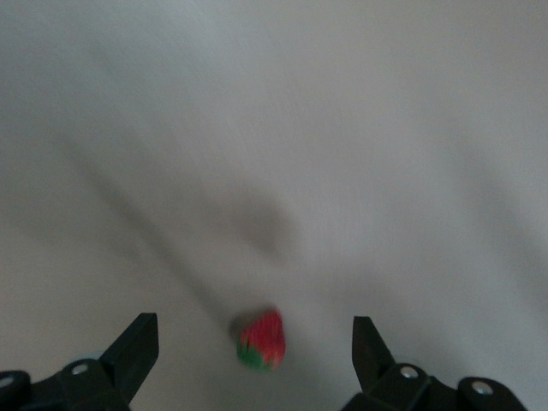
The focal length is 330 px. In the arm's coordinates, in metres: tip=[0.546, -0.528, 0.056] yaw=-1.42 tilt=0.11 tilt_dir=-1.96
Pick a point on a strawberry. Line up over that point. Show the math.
Strawberry: at (261, 346)
Spot straight below the gripper: (253, 288)
Error right in the picture ≈ 0.004 m
Error up in the picture ≈ -0.033 m
Picture right, in the arm's axes = (cos(yaw), sin(yaw)) = (cos(-1.42), sin(-1.42)) = (0.150, -0.989)
Picture up, in the arm's axes = (-sin(yaw), cos(yaw)) = (0.989, 0.150)
Move = error right × picture right + error up × picture up = 0.004 × (0.150, -0.989) + (-0.033) × (0.989, 0.150) = (-0.032, -0.009) m
Target = tip + move = (0.546, -0.528) + (-0.032, -0.009) = (0.514, -0.537) m
Length of the move = √((-0.032)² + (-0.009)²) = 0.033 m
Already lined up (within 0.02 m)? 0.033 ≥ 0.02, so no
